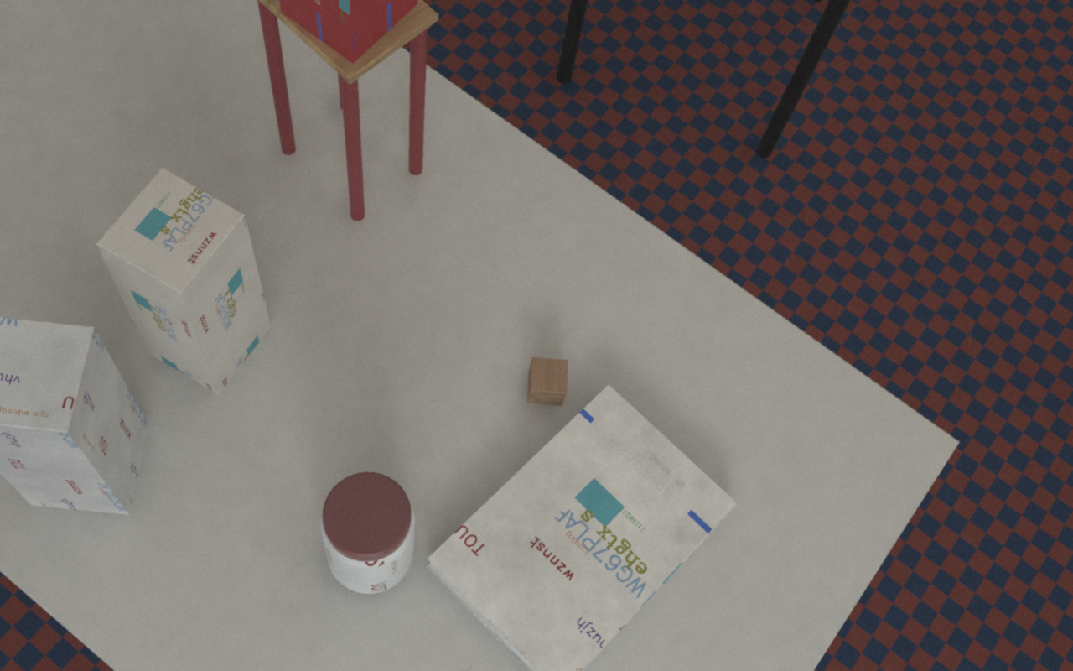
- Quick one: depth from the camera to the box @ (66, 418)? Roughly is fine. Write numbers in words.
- Thirty inches
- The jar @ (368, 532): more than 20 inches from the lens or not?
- Yes
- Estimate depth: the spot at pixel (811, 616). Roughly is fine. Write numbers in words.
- Thirty-eight inches
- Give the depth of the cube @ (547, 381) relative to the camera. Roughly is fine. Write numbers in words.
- Thirty-nine inches
